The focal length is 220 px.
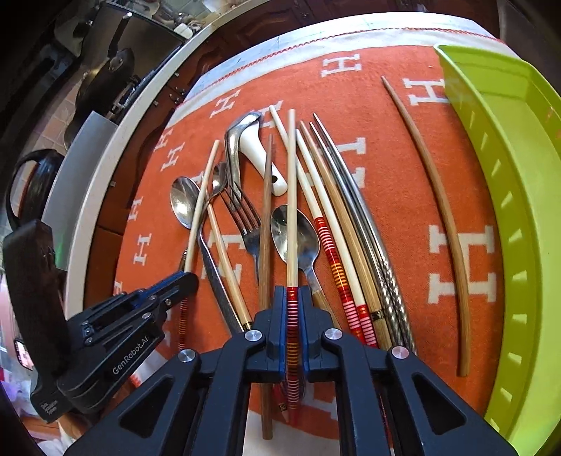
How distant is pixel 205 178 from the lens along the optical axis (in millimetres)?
195

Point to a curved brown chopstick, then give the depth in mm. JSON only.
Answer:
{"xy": [446, 210], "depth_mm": 99}

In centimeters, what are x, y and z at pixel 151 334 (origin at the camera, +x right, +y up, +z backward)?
(-8.5, -5.7, -10.3)

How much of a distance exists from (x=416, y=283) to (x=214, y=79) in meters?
0.490

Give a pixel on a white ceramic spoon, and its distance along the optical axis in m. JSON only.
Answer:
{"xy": [261, 158], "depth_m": 0.168}

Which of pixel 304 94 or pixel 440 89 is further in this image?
pixel 304 94

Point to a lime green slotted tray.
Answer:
(508, 175)

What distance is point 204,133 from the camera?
252 mm

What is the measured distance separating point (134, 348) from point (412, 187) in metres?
0.189

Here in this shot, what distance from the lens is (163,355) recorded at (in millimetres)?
177

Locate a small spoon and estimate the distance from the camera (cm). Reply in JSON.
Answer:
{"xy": [302, 235], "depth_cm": 13.5}

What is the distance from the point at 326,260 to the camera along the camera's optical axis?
129 mm

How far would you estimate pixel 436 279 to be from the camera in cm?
9.6

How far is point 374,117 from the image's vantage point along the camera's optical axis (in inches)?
5.49

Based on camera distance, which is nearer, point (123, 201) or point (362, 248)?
point (362, 248)

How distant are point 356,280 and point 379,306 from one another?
0.020 metres

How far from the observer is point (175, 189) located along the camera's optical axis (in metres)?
0.199

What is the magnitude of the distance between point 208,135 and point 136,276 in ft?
0.715

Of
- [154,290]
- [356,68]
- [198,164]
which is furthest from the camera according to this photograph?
[198,164]

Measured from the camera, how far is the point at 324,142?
0.153 meters

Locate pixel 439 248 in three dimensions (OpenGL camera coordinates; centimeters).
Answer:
(8.3, -0.4, -9.9)
